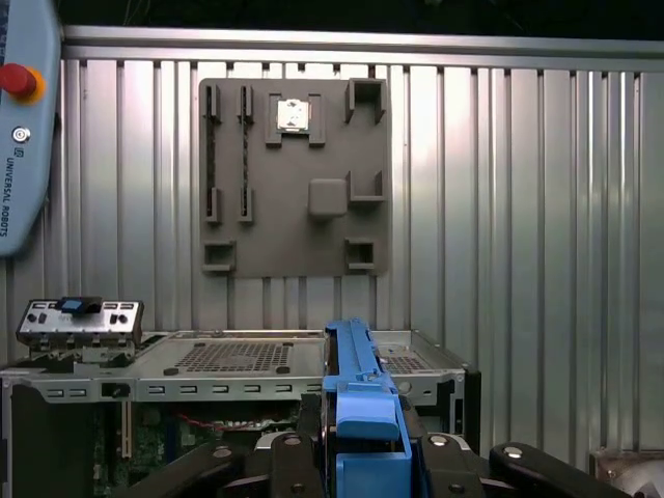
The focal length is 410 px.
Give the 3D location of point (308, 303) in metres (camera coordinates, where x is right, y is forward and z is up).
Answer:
(-0.026, 0.461, -0.055)

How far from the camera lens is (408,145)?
0.471 m

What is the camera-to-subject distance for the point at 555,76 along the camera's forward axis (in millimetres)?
478

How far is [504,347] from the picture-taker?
0.476m

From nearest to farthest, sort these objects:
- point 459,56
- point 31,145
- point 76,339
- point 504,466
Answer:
point 504,466 → point 76,339 → point 31,145 → point 459,56

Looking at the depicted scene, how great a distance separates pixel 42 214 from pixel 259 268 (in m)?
0.245

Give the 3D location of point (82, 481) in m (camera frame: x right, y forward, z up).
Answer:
(-0.253, 0.411, -0.230)

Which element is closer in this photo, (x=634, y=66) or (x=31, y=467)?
(x=31, y=467)

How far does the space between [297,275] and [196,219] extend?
12.8 centimetres

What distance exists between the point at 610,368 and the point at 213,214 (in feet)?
1.617

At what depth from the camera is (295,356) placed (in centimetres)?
34.4

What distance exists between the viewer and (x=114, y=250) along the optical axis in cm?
45.1

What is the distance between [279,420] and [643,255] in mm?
467

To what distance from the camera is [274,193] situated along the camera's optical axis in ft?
1.475

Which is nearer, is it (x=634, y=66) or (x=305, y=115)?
(x=305, y=115)

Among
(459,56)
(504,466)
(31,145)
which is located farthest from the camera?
(459,56)

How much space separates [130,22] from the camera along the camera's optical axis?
127.7 cm

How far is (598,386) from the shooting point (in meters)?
0.484

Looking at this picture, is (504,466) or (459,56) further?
(459,56)

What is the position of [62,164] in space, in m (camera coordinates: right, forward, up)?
(-0.295, 0.445, 0.099)

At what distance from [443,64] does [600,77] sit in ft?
0.622

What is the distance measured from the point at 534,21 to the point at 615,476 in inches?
54.13

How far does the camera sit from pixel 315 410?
0.140 meters
